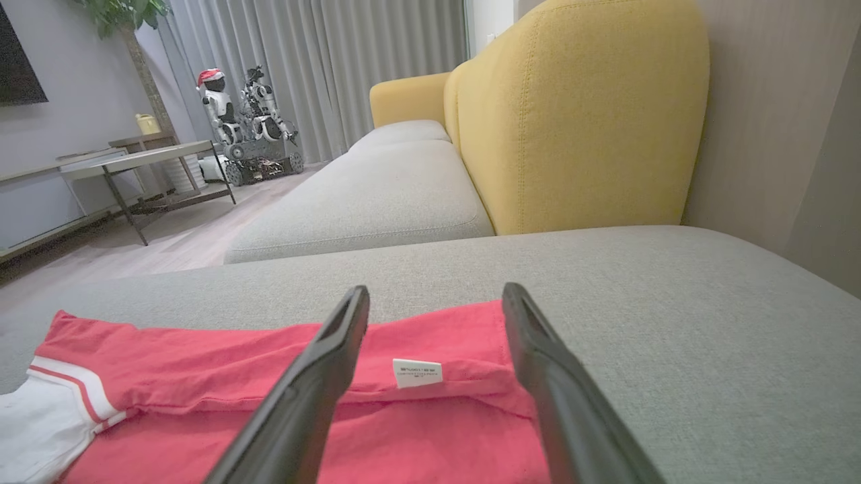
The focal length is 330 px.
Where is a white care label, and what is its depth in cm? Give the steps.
Pixel: (417, 374)
Edge pixels: (394, 373), (441, 368)
Size in the image = √((441 - 394)² + (373 - 368)²) = 47 px
True size ≈ 2.7 cm
Distance from the camera = focal length · true size / size in the image = 330 · 2.7 / 47 = 19.0 cm
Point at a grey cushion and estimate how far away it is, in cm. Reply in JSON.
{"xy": [713, 335], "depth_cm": 24.3}
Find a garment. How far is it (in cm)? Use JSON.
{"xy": [449, 431], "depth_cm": 19.3}
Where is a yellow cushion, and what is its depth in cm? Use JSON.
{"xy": [584, 88], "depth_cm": 46.0}
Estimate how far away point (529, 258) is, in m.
0.38
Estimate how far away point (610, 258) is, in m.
0.36
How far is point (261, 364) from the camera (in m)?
0.23
